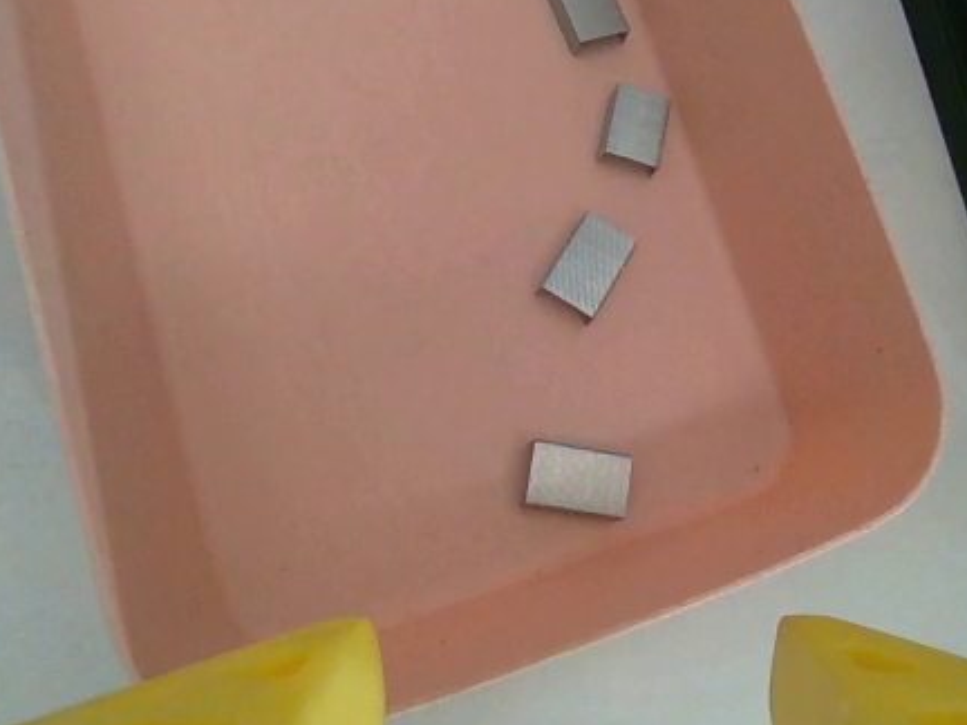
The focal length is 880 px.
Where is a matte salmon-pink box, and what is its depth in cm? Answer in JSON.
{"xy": [294, 294], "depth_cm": 16.9}
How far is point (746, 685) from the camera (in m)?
0.17
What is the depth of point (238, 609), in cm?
15.4
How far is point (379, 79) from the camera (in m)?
0.18
